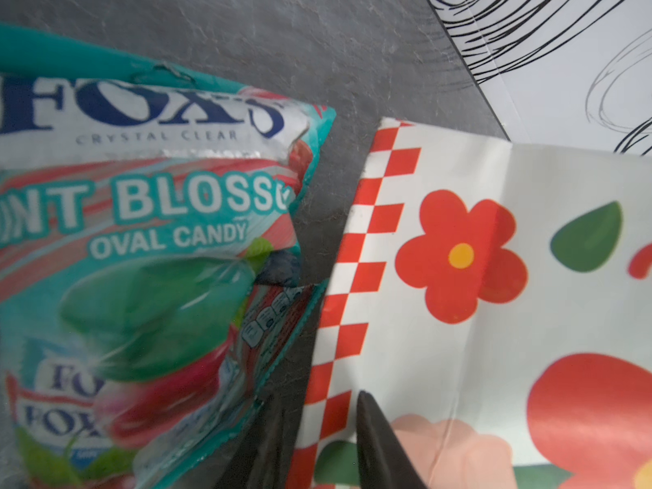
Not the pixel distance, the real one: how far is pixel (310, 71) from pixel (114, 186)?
141 millimetres

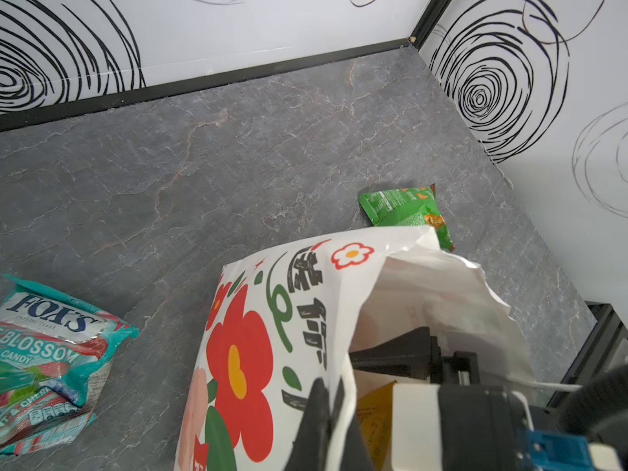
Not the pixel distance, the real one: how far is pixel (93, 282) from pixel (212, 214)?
145 millimetres

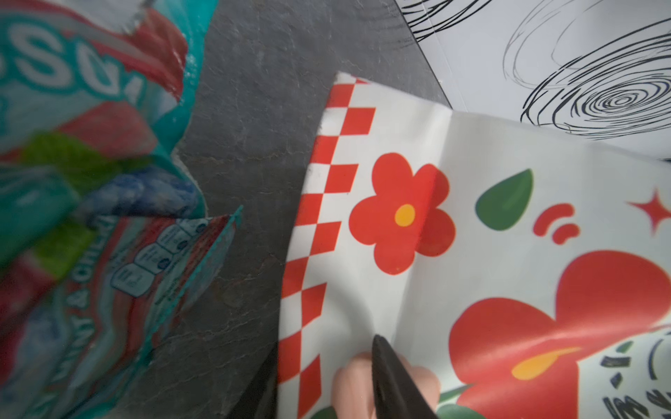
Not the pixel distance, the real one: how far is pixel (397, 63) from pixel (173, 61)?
271 millimetres

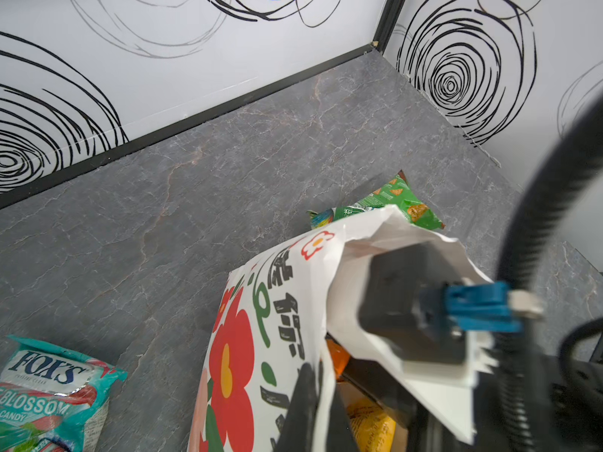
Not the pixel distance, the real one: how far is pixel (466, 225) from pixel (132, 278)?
549 millimetres

